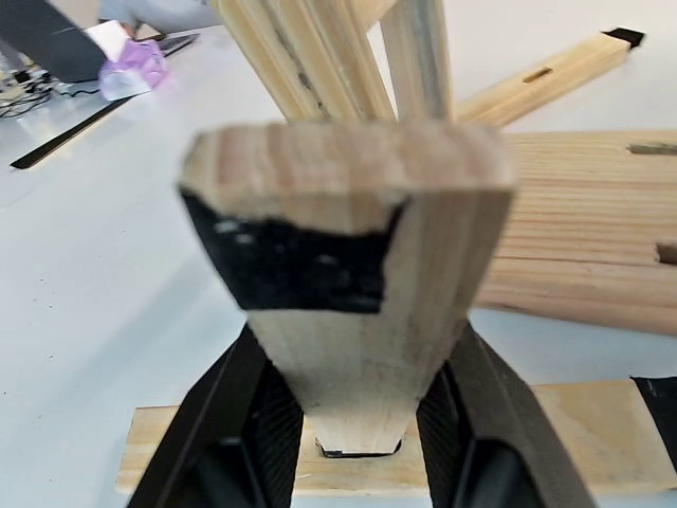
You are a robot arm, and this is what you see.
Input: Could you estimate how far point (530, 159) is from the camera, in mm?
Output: 192
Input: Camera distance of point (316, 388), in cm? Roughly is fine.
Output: 6
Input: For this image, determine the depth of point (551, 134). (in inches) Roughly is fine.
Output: 8
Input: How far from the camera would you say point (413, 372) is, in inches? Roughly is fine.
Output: 2
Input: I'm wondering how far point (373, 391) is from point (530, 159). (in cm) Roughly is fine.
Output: 19
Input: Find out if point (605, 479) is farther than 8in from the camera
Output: Nope
